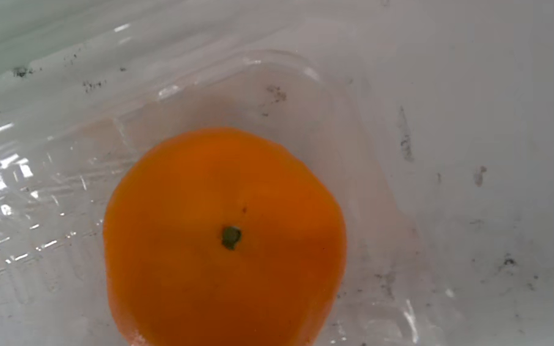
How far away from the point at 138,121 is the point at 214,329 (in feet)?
0.308

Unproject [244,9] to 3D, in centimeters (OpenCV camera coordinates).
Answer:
(-1.5, -6.2, 18.1)

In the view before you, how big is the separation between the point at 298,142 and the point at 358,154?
0.025m

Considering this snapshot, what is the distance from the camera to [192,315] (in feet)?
0.330

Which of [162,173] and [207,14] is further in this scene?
[207,14]

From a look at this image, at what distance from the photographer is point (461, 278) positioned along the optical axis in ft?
0.568

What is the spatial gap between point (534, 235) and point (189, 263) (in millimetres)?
148

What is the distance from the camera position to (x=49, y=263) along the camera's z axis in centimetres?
14.7

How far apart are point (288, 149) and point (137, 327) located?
94mm

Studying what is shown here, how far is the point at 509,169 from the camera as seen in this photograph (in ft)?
0.609

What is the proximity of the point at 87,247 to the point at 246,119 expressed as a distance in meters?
0.080

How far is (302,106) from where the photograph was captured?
6.95 inches

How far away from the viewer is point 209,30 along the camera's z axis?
177mm

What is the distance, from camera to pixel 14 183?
0.151m

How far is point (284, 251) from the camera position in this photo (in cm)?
10.8

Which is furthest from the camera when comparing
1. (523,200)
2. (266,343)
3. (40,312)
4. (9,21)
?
(523,200)

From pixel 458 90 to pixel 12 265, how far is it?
7.58 inches

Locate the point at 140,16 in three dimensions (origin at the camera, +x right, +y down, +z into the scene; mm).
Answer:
(-57, -60, 173)

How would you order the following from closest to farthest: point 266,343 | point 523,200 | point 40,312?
point 266,343
point 40,312
point 523,200

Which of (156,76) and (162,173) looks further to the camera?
(156,76)

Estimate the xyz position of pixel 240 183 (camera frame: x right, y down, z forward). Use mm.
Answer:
(-10, 3, 110)

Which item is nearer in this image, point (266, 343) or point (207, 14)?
point (266, 343)

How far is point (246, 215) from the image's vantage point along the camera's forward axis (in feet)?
0.353
